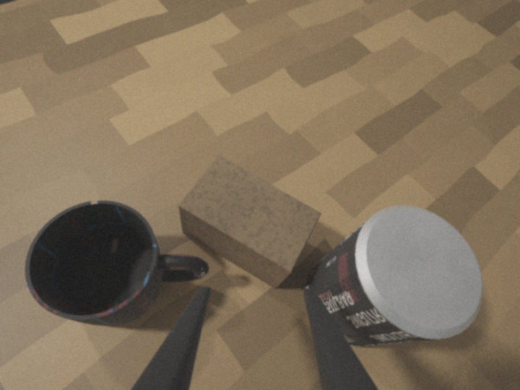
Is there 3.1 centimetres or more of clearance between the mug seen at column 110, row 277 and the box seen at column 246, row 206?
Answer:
no
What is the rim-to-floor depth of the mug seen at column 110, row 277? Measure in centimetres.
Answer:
around 6.2 centimetres
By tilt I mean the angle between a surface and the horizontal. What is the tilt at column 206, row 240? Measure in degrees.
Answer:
around 90 deg
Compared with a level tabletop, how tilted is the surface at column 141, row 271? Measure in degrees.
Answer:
around 0 deg
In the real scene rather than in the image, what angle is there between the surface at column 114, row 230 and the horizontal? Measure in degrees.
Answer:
around 87 deg
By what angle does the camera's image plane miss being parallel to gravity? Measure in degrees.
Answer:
around 62 deg
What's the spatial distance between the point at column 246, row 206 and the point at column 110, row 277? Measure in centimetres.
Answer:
around 11.8 centimetres
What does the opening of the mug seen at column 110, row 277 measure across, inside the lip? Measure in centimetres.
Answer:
around 6.8 centimetres
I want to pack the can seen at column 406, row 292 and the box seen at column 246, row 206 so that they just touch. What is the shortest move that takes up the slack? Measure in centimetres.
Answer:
around 1.9 centimetres
